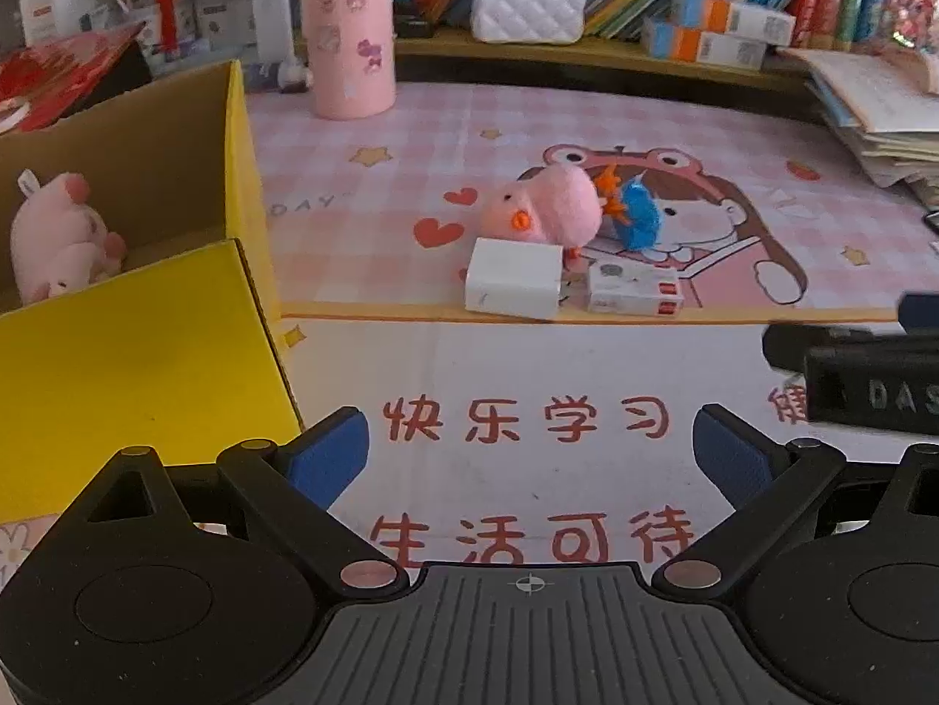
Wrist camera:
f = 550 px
If a gripper can open just wide enough to grasp the white quilted bag near (532, 6), can it open wide enough to grasp the white cube near (512, 277)? Answer: Yes
If the pink cylinder near (347, 30) and the white cube near (512, 277) were slid sideways until both sat on one line of sight from the camera, which would block the view of the other, the pink cylinder near (347, 30) or the white cube near (512, 277)? Answer: The white cube
Is the yellow box near (162, 354) closer to the image's left edge than to its right edge? Answer: Yes
Set down on a tray, which would leave less free space on it, the white cube near (512, 277) or the white quilted bag near (532, 6)? Answer: The white quilted bag
